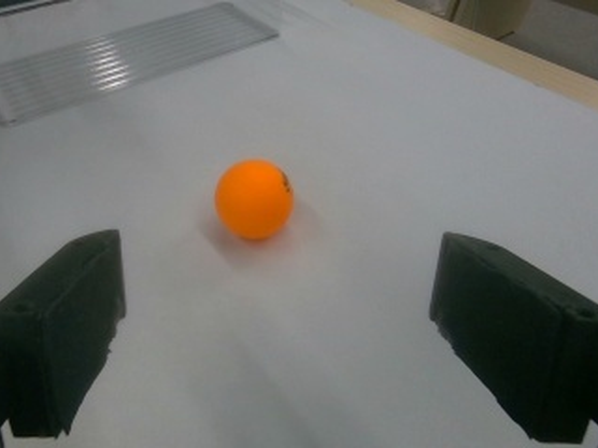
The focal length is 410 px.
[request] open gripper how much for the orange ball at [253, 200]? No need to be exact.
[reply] I'd say 4 centimeters.
